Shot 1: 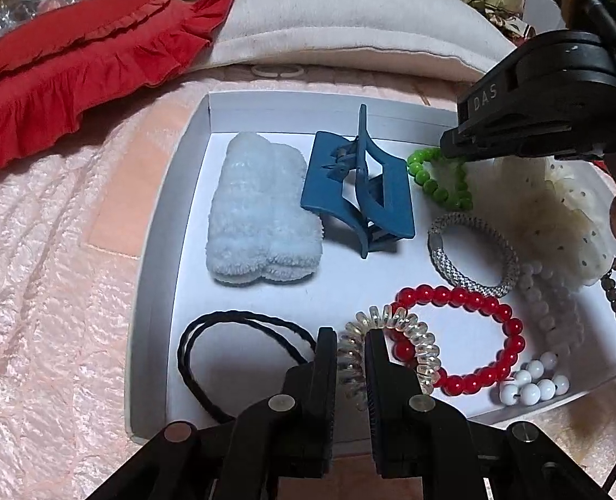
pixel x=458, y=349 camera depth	5.5 inches
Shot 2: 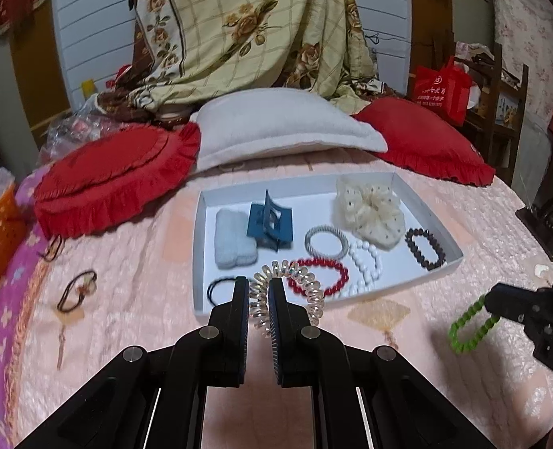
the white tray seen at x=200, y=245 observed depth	11.9 inches
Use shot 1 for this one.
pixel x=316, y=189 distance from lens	5.9 inches
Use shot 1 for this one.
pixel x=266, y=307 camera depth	5.8 inches
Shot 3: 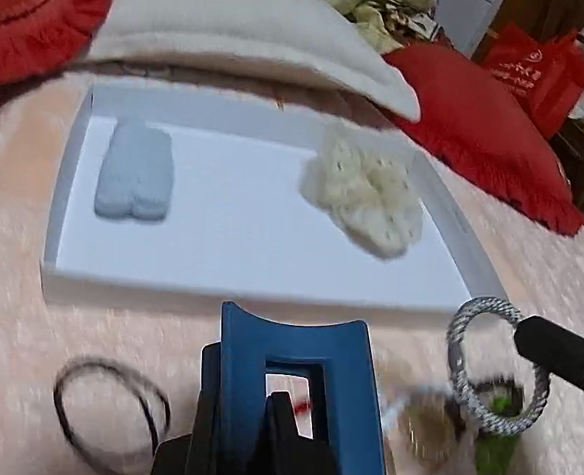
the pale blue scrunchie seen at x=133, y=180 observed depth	10.3 inches
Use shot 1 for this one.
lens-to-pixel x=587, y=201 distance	7.3 inches
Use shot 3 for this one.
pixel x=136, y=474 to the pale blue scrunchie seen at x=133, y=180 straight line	6.8 inches
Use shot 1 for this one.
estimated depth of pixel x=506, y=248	7.0 inches
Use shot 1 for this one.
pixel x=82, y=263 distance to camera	5.8 inches
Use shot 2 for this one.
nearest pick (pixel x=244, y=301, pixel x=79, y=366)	pixel x=244, y=301
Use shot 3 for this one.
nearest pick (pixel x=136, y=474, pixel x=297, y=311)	pixel x=136, y=474
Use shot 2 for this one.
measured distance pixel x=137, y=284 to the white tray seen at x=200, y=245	3.8 inches
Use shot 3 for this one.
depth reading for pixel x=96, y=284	8.3 inches
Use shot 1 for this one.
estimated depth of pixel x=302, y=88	11.5 inches
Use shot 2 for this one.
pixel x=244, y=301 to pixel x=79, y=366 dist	10.0 inches
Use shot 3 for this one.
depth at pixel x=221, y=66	17.9 inches
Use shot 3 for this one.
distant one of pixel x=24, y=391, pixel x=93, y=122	pixel x=93, y=122
